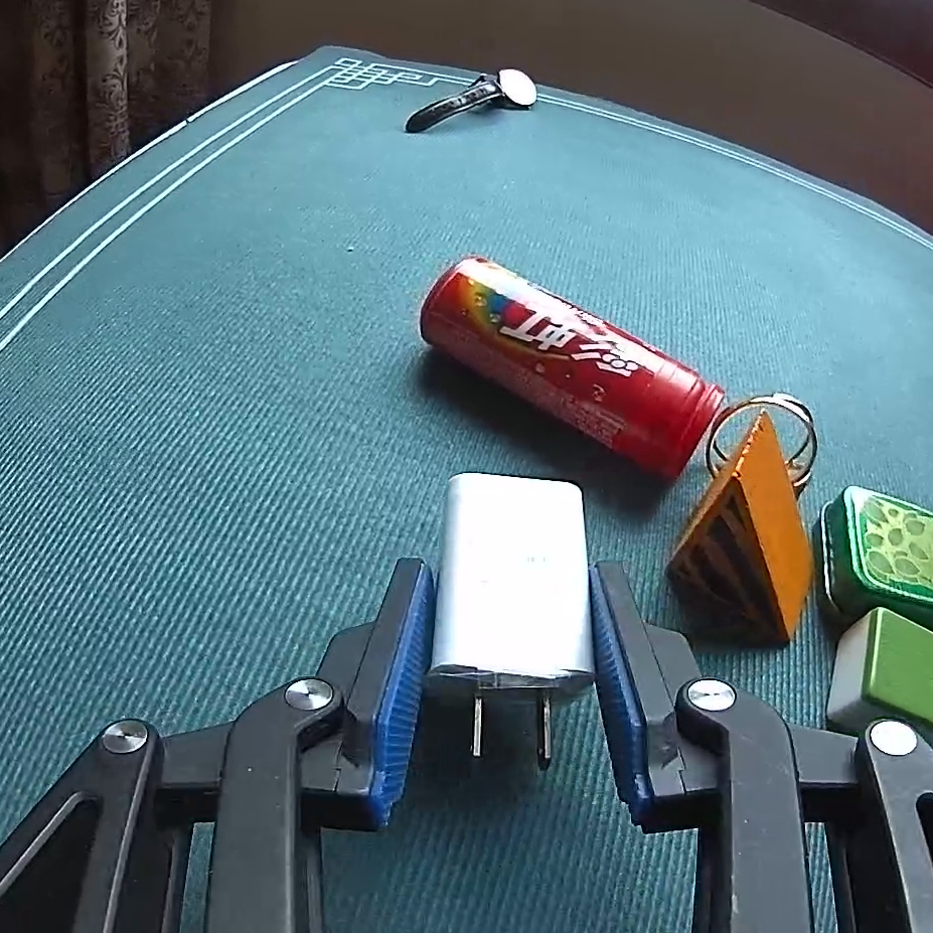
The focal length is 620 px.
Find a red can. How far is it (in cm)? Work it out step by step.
Pixel: (584, 370)
Opposite edges: (433, 286), (700, 436)
Size in pixels = sqrt((700 - 433)^2 + (436 - 286)^2) = 306 px
Real size ≈ 8.8 cm
Distance from the camera = focal length * real size / size in pixels = 620 * 8.8 / 306 = 17.8 cm
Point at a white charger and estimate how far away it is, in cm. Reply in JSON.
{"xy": [511, 588], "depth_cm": 11.0}
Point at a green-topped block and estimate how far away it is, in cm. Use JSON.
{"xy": [892, 665], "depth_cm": 12.5}
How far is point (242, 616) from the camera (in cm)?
12.7
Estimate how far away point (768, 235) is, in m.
0.325
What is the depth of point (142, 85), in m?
0.543
